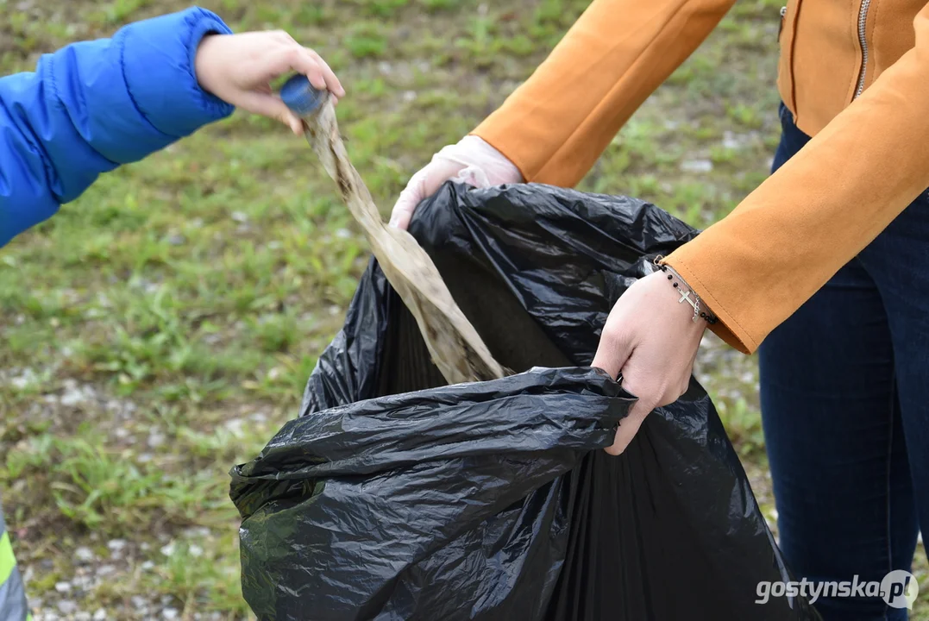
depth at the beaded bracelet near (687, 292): 103 cm.
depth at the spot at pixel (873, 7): 111 cm.
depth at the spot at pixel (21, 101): 122 cm.
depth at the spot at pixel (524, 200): 123 cm.
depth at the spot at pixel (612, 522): 116 cm.
